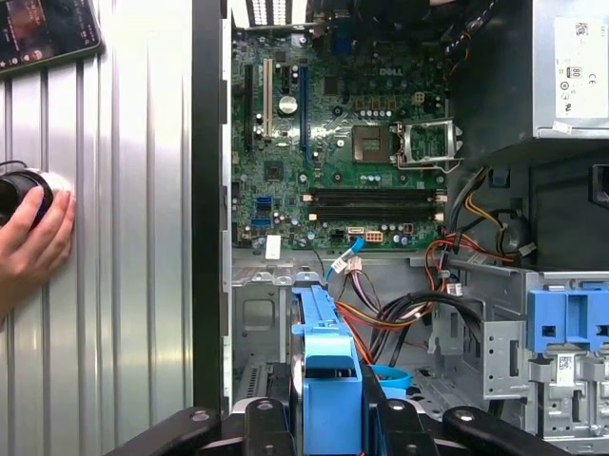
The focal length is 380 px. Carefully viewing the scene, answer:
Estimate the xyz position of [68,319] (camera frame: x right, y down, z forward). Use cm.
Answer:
(-26.9, 9.9, 42.5)

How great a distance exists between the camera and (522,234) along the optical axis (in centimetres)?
44.1

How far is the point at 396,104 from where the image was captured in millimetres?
425

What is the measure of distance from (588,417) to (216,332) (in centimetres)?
29.8

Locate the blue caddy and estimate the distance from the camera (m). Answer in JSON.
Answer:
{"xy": [328, 371], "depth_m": 0.133}

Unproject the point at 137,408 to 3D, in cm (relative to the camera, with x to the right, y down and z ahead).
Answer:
(-19.3, 20.4, 43.1)

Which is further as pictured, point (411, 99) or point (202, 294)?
point (411, 99)

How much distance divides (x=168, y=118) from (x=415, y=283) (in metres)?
0.344

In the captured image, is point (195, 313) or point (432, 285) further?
point (432, 285)

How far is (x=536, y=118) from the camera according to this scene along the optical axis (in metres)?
0.290

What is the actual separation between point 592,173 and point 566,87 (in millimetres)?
70

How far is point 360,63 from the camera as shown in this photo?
424mm

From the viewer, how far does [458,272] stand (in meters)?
0.403

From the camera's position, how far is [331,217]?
0.419m

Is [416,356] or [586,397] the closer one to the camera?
[586,397]

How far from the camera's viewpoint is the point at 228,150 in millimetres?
272

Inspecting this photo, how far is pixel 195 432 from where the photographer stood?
3.78 inches

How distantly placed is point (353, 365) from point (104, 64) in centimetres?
45.2
